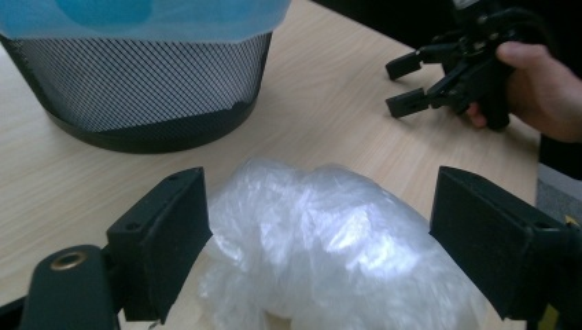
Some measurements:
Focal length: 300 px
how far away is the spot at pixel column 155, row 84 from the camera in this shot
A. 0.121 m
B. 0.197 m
B
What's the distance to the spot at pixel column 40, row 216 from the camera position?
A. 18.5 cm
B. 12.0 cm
A
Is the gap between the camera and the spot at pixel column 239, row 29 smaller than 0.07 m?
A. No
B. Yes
A
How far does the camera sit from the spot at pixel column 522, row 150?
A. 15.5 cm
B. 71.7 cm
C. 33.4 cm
C
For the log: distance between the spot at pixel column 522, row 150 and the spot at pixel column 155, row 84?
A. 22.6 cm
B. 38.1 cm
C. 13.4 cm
B
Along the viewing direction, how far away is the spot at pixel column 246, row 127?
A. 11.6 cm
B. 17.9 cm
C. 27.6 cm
C
